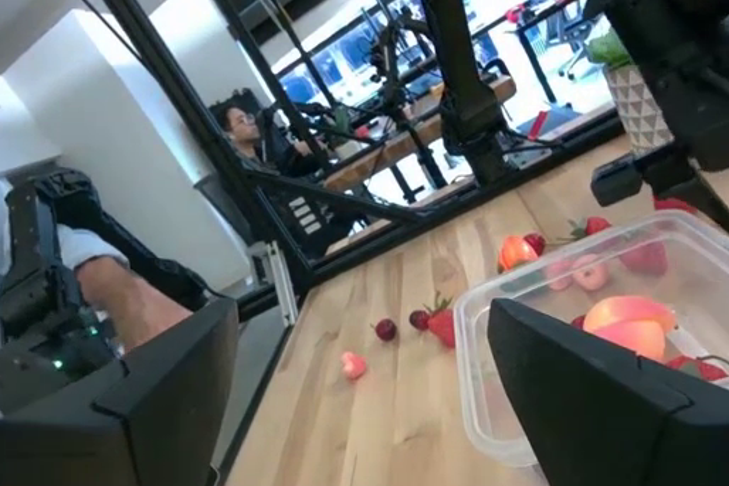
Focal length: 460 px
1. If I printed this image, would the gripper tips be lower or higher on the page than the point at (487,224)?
lower
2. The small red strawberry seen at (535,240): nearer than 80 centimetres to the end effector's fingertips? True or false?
true
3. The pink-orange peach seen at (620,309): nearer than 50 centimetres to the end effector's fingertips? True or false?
true
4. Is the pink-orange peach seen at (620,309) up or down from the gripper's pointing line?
down
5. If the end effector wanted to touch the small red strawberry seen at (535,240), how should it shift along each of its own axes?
20.8 centimetres to the right, 11.6 centimetres down, 36.9 centimetres forward
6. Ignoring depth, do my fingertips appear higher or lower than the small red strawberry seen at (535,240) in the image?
lower
